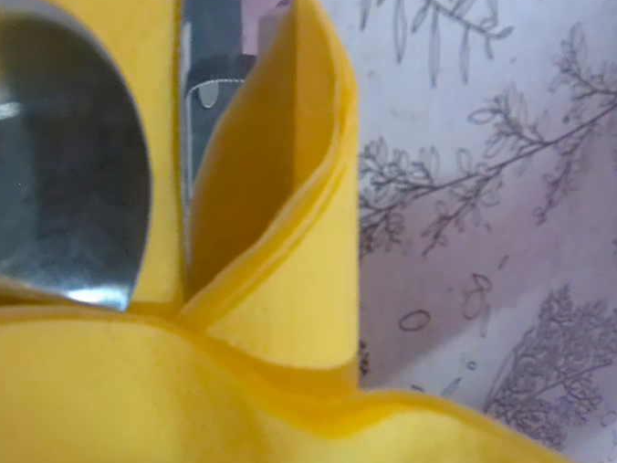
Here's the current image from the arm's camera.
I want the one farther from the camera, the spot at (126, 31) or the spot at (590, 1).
spot at (590, 1)
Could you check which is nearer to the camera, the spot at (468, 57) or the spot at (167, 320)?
spot at (167, 320)
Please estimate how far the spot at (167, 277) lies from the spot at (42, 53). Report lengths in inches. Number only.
1.1
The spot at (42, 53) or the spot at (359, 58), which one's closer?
spot at (42, 53)
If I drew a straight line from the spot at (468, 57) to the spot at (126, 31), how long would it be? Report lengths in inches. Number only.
2.4
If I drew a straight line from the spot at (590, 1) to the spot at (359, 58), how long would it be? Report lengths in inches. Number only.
2.2
